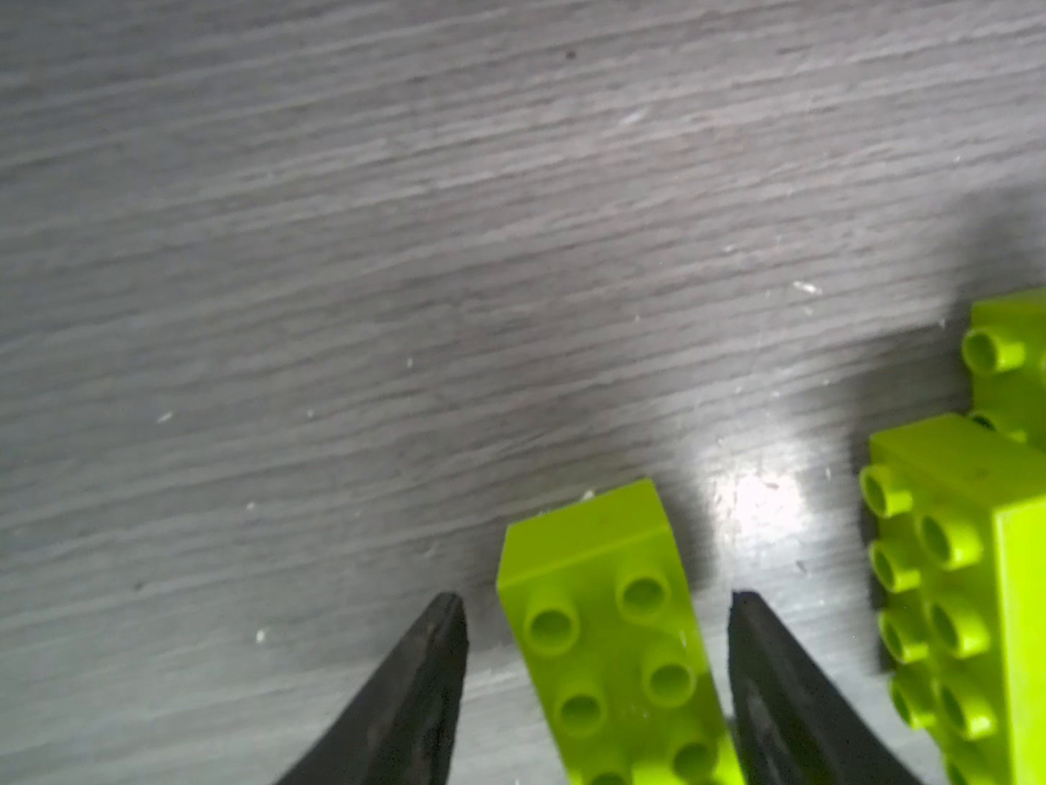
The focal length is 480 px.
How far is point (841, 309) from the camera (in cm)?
9.8
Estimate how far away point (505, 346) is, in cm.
9.5
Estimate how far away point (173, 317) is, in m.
0.089
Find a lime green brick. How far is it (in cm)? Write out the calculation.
Pixel: (620, 654)
Opposite edges: (534, 686), (701, 637)
Size in pixels = sqrt((701 - 534)**2 + (686 - 637)**2) = 174 px
Physical size ~ 2.9 cm
Distance = focal length * physical size / size in pixels = 480 * 2.9 / 174 = 8.0 cm
